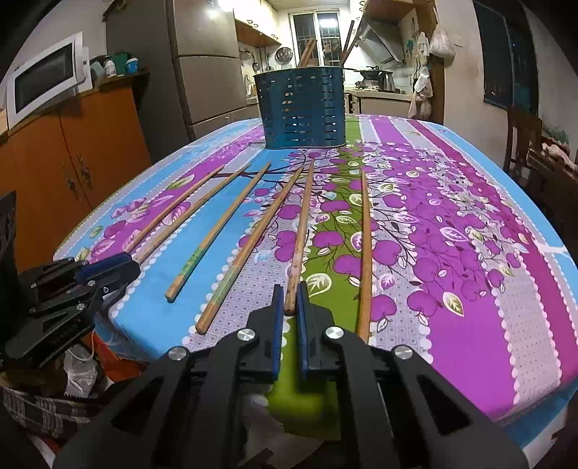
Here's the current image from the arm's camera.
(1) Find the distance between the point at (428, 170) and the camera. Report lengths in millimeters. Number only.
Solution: 252
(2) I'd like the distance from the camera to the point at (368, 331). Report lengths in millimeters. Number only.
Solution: 102
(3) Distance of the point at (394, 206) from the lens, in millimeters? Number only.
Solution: 194
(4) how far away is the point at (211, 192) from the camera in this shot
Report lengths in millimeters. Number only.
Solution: 255
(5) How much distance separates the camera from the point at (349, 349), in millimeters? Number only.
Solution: 69
